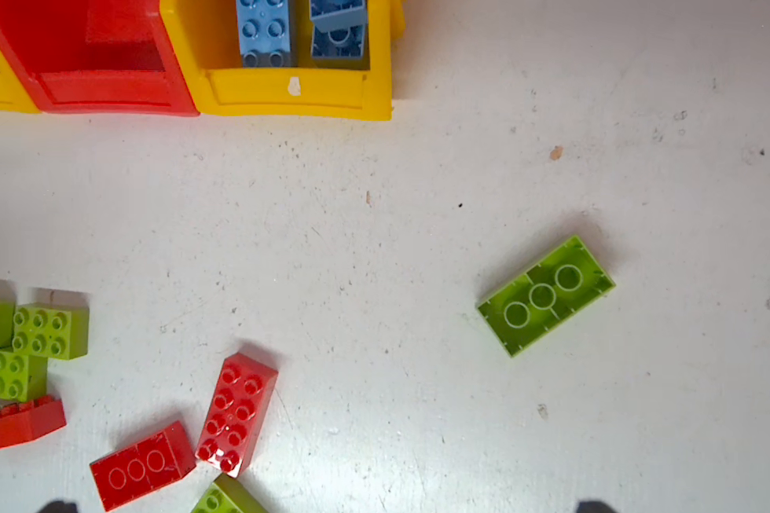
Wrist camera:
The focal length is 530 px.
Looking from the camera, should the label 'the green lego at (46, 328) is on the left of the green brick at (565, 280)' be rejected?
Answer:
no
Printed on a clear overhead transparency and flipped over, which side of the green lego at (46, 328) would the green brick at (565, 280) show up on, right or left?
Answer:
left
